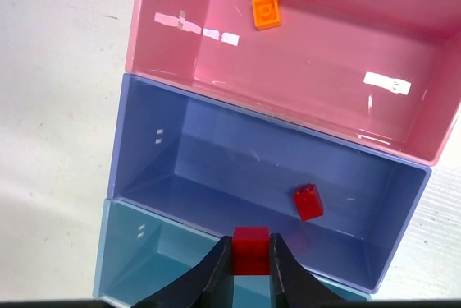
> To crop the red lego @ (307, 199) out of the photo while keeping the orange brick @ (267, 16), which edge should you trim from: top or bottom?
Bottom.
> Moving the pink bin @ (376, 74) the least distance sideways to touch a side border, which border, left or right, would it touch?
Right.
